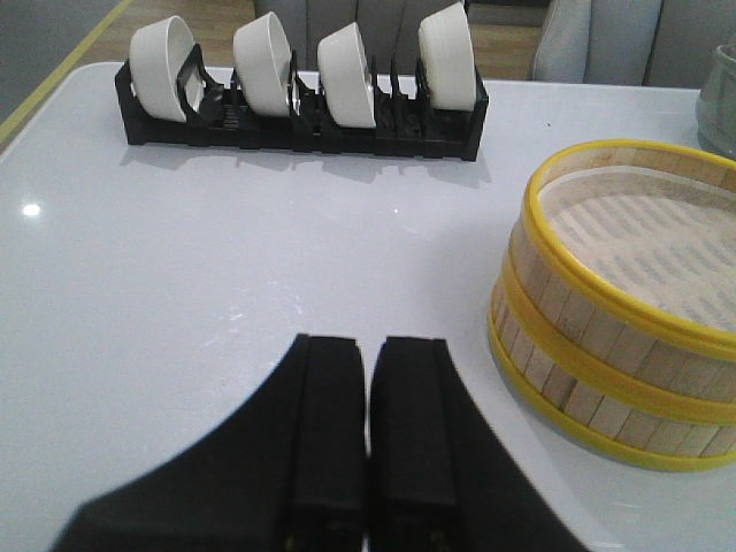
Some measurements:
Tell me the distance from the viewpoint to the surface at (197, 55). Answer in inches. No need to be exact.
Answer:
27
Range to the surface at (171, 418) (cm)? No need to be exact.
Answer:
39
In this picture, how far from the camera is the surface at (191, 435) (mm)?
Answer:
377
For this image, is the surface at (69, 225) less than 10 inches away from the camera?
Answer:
nope
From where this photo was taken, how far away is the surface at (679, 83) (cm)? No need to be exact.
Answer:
99
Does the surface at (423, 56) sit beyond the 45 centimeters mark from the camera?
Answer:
yep
